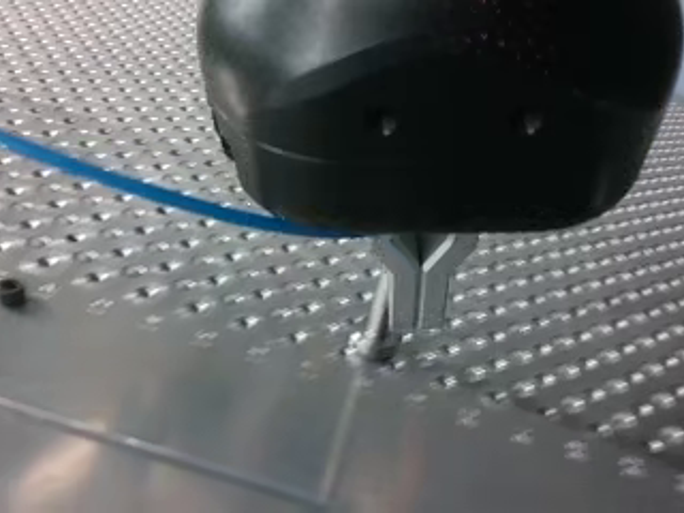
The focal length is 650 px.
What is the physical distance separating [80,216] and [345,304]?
121 mm

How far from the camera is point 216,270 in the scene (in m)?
0.28

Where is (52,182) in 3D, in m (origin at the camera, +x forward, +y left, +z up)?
(0.307, 0.133, 0.034)

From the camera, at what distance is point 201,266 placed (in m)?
0.28

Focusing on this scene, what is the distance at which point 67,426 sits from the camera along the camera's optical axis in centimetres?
19.4

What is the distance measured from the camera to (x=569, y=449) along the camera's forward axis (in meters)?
0.23

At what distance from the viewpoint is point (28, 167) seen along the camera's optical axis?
313mm

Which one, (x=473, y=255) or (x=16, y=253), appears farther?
(x=473, y=255)

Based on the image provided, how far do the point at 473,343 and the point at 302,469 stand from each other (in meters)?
0.10

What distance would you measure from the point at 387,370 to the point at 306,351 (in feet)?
0.10

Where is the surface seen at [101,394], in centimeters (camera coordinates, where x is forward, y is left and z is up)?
(20.7, 7.6, -4.4)

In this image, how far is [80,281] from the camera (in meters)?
0.25

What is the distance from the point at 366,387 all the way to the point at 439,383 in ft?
0.10

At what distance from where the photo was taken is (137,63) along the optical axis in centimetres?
45.8

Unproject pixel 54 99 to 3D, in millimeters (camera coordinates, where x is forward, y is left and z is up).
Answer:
(383, 164, 90)

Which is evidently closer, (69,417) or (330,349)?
(69,417)

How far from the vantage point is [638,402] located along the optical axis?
0.852ft

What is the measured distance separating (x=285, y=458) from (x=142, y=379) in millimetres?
55

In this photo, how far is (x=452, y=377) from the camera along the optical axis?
0.820ft

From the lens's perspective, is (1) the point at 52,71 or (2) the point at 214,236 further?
(1) the point at 52,71

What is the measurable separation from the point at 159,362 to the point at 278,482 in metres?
0.06

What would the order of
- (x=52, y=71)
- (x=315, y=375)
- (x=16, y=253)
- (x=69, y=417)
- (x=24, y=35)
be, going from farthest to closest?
(x=24, y=35) → (x=52, y=71) → (x=16, y=253) → (x=315, y=375) → (x=69, y=417)

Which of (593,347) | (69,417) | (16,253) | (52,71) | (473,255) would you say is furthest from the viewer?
(52,71)
